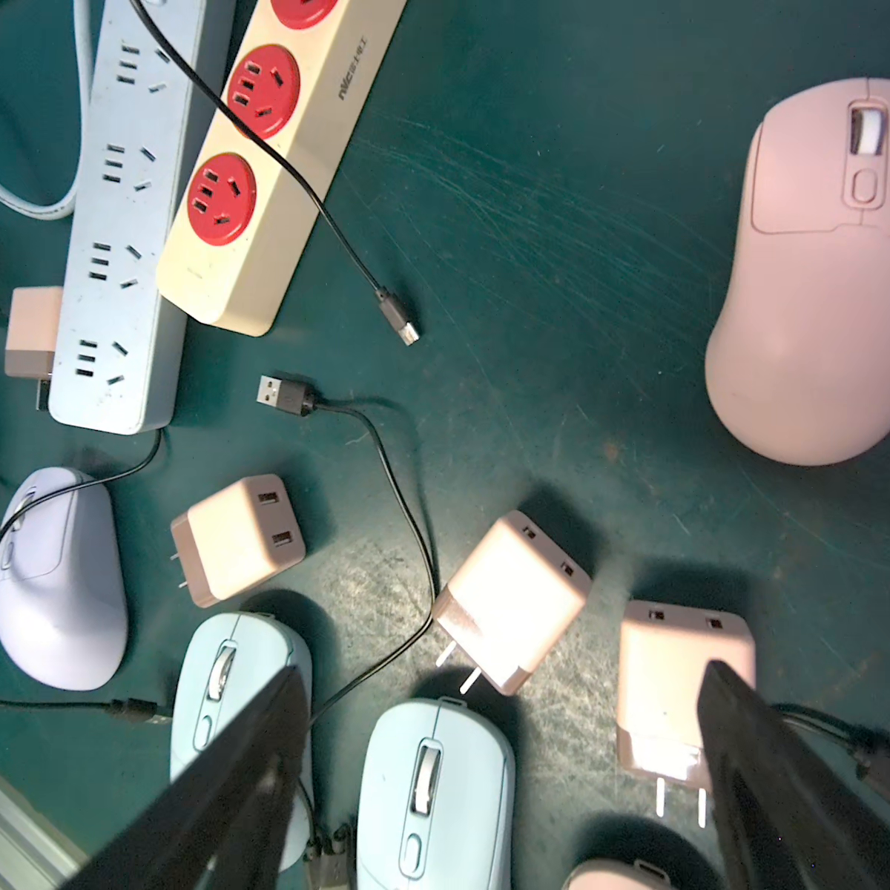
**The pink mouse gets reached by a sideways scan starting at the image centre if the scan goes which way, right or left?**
Right.

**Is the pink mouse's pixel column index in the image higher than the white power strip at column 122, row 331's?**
Yes.

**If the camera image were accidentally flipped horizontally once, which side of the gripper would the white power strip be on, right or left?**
Right.

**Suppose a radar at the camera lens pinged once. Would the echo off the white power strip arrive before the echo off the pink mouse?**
No.

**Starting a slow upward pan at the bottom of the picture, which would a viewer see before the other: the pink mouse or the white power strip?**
The white power strip.

